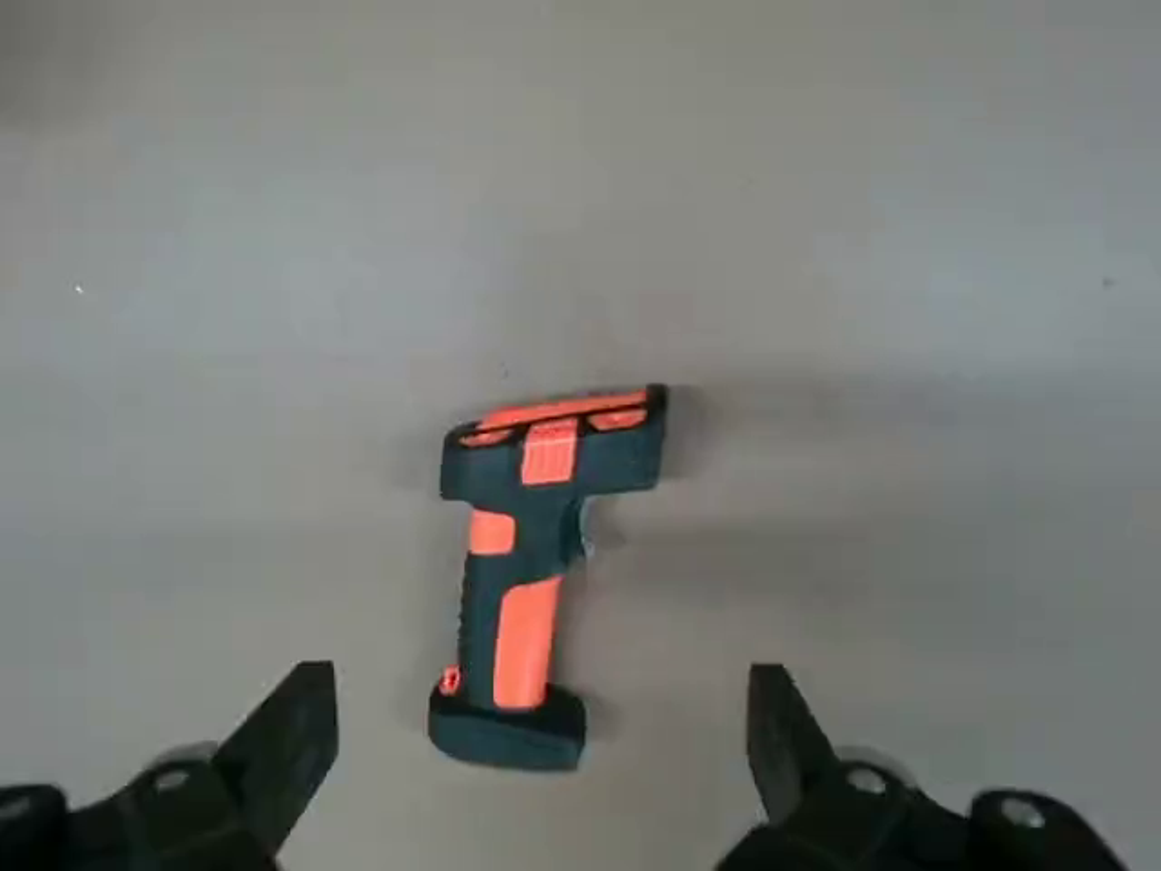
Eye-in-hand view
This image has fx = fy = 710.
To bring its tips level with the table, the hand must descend 8.0 inches.
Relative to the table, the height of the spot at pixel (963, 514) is 0.0 inches.
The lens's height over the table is 13.8 inches.
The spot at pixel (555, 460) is 2.3 inches above the table.
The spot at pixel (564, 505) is 2.0 inches above the table.
